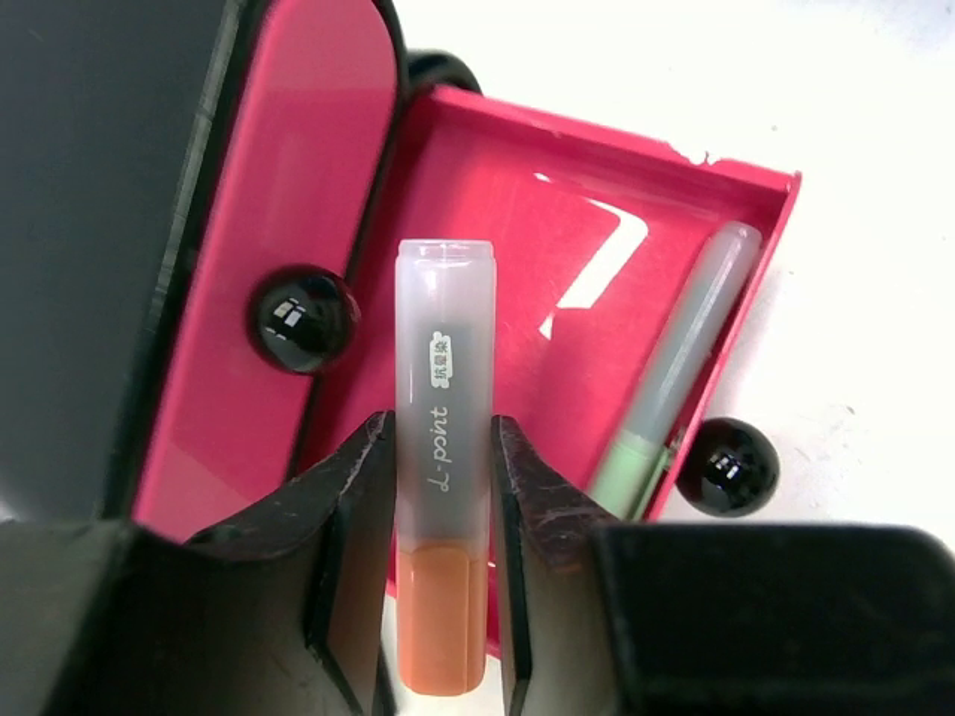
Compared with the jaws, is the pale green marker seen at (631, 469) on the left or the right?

right

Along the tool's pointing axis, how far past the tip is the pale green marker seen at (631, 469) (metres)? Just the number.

0.008

